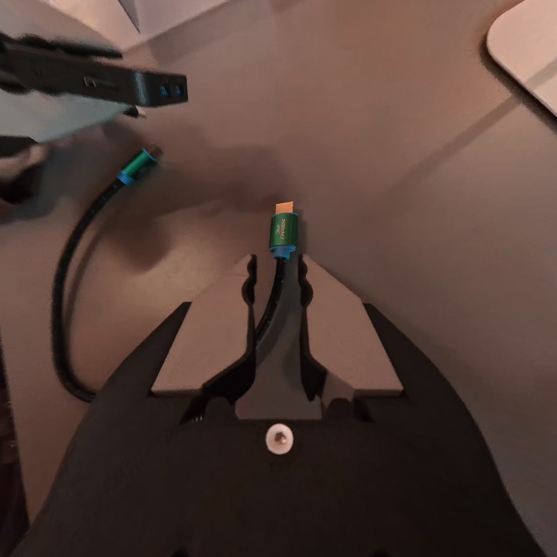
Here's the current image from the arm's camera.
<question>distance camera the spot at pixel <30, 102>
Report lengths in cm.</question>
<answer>roughly 12.6 cm</answer>
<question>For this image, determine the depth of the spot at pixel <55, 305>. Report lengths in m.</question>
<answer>roughly 0.196 m</answer>
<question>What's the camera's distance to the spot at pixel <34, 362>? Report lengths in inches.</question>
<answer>roughly 7.7 in</answer>
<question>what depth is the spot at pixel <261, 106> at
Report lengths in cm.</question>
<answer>roughly 20.0 cm</answer>
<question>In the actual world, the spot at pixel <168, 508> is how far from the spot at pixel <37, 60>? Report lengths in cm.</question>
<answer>roughly 16.8 cm</answer>
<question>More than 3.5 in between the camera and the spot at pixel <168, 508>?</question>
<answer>no</answer>
